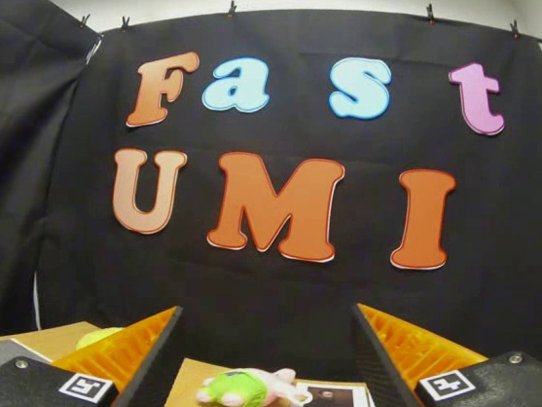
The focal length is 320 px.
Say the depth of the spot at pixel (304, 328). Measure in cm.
About 81.6 cm from the camera.
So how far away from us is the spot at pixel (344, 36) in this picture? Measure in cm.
99.4 cm or so.
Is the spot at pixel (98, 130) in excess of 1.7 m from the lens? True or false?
False.
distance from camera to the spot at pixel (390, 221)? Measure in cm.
83.2 cm or so.
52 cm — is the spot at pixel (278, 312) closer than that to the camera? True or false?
False.
